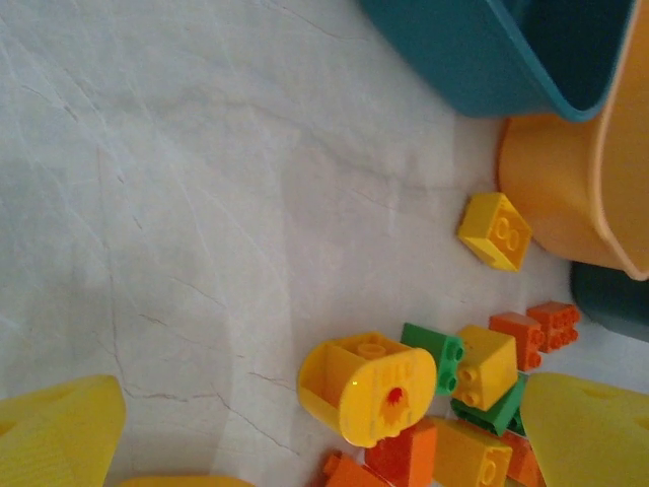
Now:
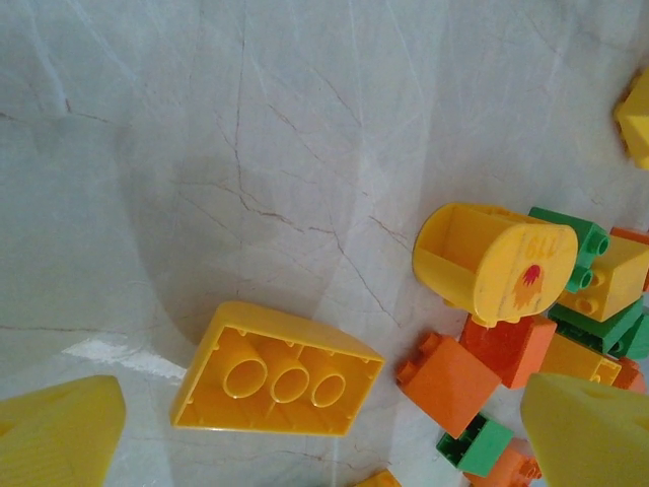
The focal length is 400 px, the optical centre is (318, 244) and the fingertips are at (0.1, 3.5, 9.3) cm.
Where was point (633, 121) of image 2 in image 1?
[472, 241]
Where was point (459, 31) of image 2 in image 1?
[298, 218]
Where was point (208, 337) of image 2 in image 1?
out of view
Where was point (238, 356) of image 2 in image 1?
out of view
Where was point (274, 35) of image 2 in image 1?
[136, 264]
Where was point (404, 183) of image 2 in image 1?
[275, 338]
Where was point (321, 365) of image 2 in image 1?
out of view
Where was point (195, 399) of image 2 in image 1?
out of view
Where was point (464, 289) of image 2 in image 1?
[334, 424]
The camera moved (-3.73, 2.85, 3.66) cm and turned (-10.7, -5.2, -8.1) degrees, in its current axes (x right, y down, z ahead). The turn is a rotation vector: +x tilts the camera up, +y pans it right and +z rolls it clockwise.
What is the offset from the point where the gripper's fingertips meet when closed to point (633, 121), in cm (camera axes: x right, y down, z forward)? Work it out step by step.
Same point in image 1: (472, 241)
Lens distortion: small
Without the rotation = (472, 241) rotated by (10.7, 5.2, 8.1) degrees = (522, 190)
Shift in x = 522 - 633 = -111 px
Pixels from centre = 522 - 318 = 204 px
Depth = (focal length * move right - pixels from centre * move ahead) / shift = (400 * (-3.73) - 204 * 3.66) / (-111) = (-1492 - 746.64) / (-111) = -2238.64 / (-111) = 20.2 cm
Right of the camera ≈ 16.1 cm
Down from the camera ≈ -6.3 cm
Offset = (right, down, depth) - fingertips = (16.1, -6.3, 20.2) - (0.1, 3.5, 9.3) = (16.0, -9.8, 10.9) cm
Between the fingers? no
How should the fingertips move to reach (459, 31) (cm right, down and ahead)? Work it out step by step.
Same point in image 1: (298, 218)
Lens distortion: small
Without the rotation = (298, 218) rotated by (10.7, 5.2, 8.1) degrees = (344, 141)
Shift in x = 344 - 459 = -115 px
Pixels from centre = 344 - 318 = 26 px
Depth = (focal length * move right - pixels from centre * move ahead) / shift = (400 * (-3.73) - 26 * 3.66) / (-115) = (-1492 - 95.16) / (-115) = -1587.16 / (-115) = 13.8 cm
Right of the camera = (x - centre x) * depth / focal length = (459 - 318) * 13.8 / 400 = 4.9 cm
Down from the camera = (y - centre y) * depth / focal length = (31 - 244) * 13.8 / 400 = -7.3 cm
Offset = (right, down, depth) - fingertips = (4.9, -7.3, 13.8) - (0.1, 3.5, 9.3) = (4.8, -10.8, 4.5) cm
Between the fingers? no
